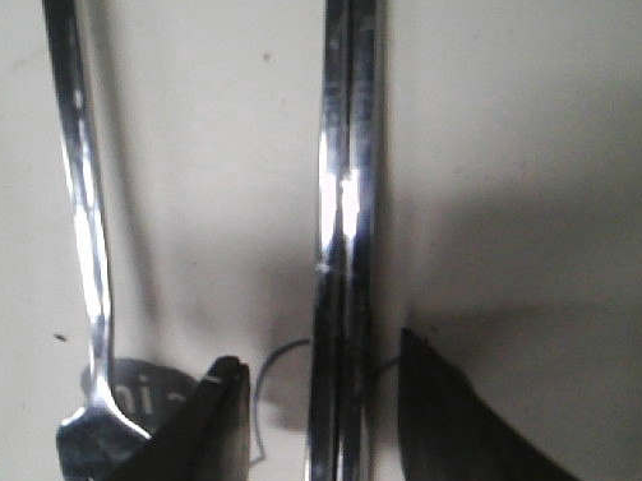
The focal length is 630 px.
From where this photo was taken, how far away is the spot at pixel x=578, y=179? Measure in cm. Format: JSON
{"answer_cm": 11.0}
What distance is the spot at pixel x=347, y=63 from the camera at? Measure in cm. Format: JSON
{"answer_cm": 11.1}
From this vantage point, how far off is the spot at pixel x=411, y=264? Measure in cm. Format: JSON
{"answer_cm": 12.2}
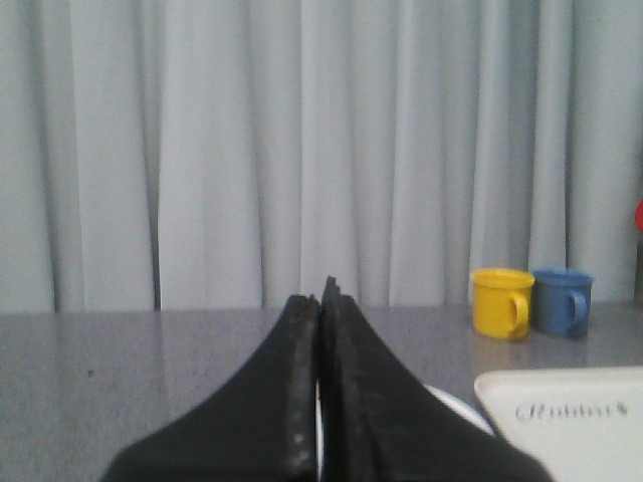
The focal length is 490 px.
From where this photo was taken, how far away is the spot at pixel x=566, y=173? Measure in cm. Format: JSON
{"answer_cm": 74.2}
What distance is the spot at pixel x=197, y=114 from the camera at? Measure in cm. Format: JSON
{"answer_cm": 69.3}
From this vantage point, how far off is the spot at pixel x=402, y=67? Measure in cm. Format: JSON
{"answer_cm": 69.4}
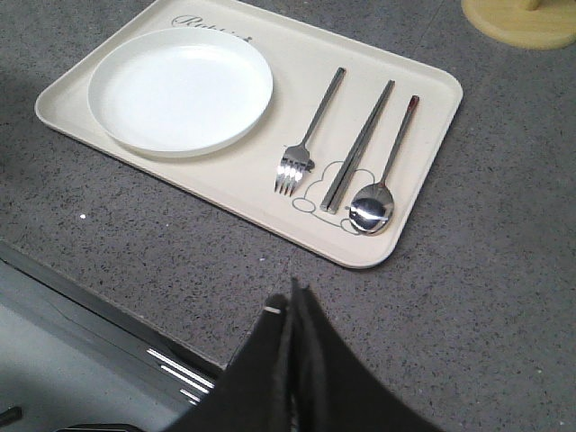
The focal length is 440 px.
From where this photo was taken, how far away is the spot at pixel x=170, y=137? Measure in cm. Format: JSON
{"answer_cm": 43.1}
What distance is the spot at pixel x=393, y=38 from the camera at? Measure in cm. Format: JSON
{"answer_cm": 53.2}
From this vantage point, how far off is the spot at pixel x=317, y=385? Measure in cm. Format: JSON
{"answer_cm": 7.3}
